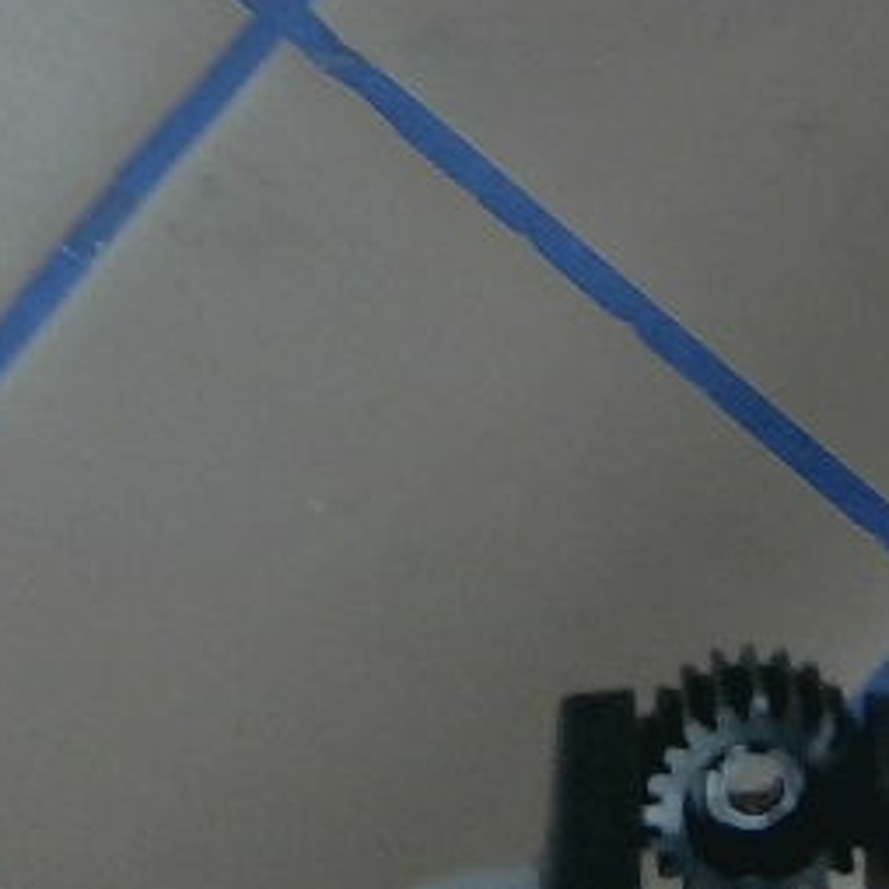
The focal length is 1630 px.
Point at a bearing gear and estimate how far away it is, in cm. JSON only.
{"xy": [750, 736], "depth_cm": 14.8}
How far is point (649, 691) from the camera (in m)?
0.44
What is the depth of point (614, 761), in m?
0.14
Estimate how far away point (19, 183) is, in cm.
43.0
